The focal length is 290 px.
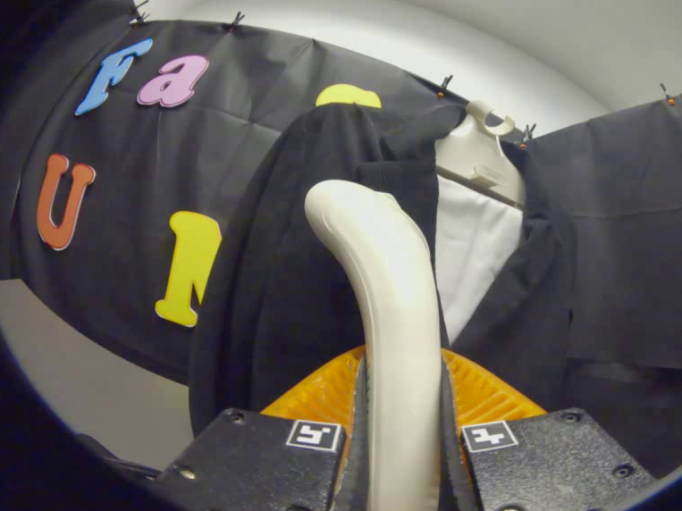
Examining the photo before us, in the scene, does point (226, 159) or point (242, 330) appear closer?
point (242, 330)

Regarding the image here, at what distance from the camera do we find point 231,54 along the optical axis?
0.625 meters

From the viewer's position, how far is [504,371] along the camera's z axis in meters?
0.236

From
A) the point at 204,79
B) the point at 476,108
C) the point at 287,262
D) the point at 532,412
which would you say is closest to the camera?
the point at 532,412

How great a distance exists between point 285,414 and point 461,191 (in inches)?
10.22

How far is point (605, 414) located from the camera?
285 millimetres

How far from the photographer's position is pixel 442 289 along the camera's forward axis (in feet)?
0.764

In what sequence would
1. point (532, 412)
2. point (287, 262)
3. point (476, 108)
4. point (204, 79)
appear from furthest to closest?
point (204, 79) → point (476, 108) → point (287, 262) → point (532, 412)

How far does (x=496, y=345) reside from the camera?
235 mm

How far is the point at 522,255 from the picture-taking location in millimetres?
237

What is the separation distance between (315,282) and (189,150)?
659mm

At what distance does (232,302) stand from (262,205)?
0.319 ft

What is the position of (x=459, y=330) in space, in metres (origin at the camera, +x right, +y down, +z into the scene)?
(0.098, 0.075, 0.223)

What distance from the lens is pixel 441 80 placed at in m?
0.837

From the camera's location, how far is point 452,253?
24.3 cm

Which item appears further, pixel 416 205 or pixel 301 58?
pixel 301 58

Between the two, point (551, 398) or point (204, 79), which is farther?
point (204, 79)

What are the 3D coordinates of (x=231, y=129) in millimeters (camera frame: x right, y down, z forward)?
(-312, -363, 657)

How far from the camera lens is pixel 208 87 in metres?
0.623

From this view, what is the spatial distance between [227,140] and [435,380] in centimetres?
76.0

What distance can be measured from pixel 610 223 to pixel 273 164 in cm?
67.9

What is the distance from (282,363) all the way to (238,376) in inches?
2.37

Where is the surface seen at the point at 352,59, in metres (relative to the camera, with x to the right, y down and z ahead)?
(-0.010, -0.724, 0.729)
